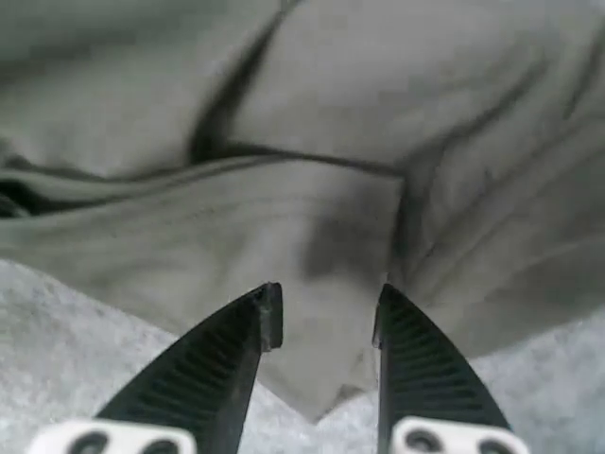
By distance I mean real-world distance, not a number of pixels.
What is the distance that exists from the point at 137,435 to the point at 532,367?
0.175 metres

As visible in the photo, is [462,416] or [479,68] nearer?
[462,416]

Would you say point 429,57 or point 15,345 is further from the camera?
point 15,345

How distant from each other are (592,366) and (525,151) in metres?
0.114

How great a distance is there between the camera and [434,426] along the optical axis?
0.074 m

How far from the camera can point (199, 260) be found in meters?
0.155

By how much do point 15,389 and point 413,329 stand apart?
195 mm

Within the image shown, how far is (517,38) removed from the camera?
118 mm

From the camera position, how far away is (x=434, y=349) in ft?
0.328

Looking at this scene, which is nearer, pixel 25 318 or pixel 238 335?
pixel 238 335

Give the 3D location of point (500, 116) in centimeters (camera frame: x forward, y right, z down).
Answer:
(13.0, 6.1, -3.2)

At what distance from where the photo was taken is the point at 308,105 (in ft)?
0.431

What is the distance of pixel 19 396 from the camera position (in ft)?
0.672

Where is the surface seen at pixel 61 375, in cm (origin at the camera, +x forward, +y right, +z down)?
(20.0, -11.0, 7.1)

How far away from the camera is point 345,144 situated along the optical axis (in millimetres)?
137

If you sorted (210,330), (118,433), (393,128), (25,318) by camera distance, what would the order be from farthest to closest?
(25,318) > (393,128) > (210,330) > (118,433)

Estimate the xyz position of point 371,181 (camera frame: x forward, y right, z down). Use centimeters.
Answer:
(14.2, 2.4, -1.4)

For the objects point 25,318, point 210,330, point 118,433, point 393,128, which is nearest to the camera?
point 118,433

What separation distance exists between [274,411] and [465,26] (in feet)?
0.596

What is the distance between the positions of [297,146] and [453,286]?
0.072 metres

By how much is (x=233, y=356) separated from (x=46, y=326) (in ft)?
0.414

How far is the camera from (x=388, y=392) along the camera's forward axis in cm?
8.7

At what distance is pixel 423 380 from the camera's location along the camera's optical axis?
0.294 ft
